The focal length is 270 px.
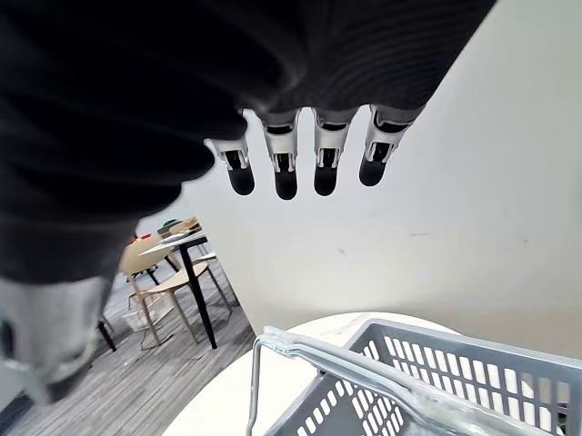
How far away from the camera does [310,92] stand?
0.242ft

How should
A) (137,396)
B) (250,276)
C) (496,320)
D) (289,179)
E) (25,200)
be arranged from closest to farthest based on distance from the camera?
(25,200)
(289,179)
(496,320)
(250,276)
(137,396)

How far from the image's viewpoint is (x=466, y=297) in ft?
1.89

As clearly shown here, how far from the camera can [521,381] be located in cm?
26.5

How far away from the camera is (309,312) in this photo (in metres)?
0.77

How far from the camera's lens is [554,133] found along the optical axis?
43.3 cm

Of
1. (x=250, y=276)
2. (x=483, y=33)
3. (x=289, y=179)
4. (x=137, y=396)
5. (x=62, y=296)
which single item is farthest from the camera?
(x=137, y=396)

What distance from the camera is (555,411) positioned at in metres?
0.24

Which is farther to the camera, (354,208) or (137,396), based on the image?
(137,396)

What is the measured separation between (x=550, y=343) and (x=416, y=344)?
0.42 m

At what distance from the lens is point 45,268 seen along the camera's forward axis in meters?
0.08

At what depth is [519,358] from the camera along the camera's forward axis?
0.850 ft

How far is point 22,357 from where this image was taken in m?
0.10

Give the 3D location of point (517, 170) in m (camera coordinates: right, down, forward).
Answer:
(0.399, -0.099, 0.468)

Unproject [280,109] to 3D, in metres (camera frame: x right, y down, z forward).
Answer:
(-0.001, -0.037, 0.086)

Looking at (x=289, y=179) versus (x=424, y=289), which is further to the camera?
(x=424, y=289)

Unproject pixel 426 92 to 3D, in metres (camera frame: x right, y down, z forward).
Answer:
(0.040, -0.038, 0.078)

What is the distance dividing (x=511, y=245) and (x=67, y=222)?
64.9 centimetres

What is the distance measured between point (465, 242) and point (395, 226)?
13.0 cm

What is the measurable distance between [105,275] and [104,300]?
0.054 ft

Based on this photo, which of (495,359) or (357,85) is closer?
(357,85)

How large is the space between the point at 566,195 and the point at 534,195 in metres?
0.04

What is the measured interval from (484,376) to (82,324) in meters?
0.38
